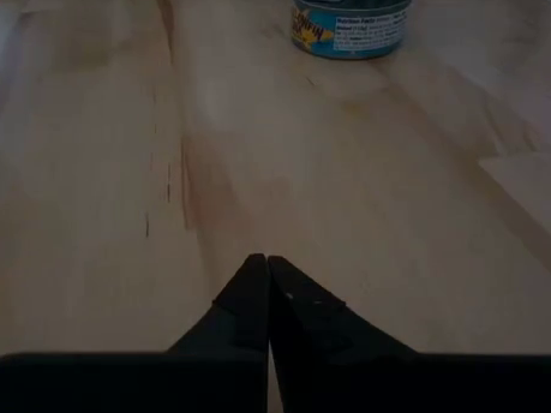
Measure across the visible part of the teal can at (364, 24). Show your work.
Actual size: about 7.7 cm
Edge pixels: (292, 24), (405, 24)
Size in pixels = 405 - 292 = 113 px
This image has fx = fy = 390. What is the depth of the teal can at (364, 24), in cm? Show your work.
Depth = focal length * actual size / size in pixels = 390 * 7.7 / 113 = 26.6 cm
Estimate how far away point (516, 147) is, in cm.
19.4
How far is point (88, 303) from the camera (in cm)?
14.3
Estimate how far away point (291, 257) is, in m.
0.153
